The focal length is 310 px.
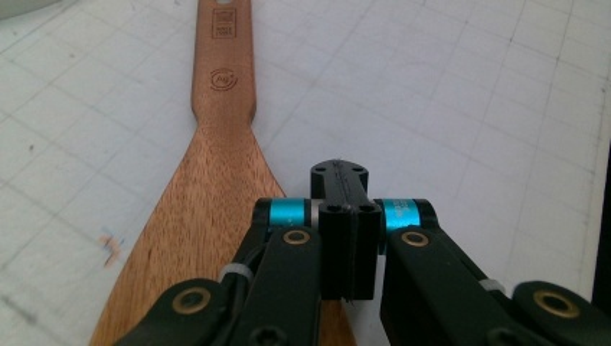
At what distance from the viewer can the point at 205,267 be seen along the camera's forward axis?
0.088 meters

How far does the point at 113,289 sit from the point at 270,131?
76 mm

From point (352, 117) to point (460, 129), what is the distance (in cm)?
4.7

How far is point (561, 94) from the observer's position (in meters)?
0.145

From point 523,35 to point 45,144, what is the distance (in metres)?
0.226

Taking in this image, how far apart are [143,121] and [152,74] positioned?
0.025 m

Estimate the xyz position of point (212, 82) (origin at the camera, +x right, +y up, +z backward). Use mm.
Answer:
(-38, 37, -129)

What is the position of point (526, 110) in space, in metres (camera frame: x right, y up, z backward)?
(0.099, 0.028, -0.139)

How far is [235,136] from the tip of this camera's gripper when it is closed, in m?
0.042

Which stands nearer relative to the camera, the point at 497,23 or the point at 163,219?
the point at 163,219

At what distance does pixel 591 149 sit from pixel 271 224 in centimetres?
14.3

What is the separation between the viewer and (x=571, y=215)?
0.387ft

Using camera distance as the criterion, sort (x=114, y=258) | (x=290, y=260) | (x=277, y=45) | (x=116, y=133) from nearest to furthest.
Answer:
(x=290, y=260) → (x=114, y=258) → (x=116, y=133) → (x=277, y=45)

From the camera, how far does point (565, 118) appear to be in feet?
0.454

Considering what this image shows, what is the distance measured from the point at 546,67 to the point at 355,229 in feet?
0.486

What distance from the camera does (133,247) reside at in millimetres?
104

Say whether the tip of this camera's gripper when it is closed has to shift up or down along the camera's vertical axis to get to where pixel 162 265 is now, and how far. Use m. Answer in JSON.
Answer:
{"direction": "down", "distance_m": 0.022}

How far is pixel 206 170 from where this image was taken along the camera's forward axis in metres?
0.109

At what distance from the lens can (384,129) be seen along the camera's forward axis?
0.131 m

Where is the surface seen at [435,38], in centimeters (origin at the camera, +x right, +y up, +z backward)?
(6.6, 6.8, -15.6)

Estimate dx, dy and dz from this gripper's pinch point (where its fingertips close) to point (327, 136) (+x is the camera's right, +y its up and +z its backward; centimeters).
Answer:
(-0.1, 2.2, -1.4)

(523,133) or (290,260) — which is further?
(523,133)

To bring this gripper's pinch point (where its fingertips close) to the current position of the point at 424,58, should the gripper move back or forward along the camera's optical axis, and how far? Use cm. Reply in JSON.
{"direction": "forward", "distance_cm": 3.6}

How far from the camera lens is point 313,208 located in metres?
0.078

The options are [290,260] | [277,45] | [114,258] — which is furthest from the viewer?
[277,45]

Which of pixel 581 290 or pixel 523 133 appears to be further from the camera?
pixel 523 133

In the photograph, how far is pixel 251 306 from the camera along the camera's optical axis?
0.050 metres
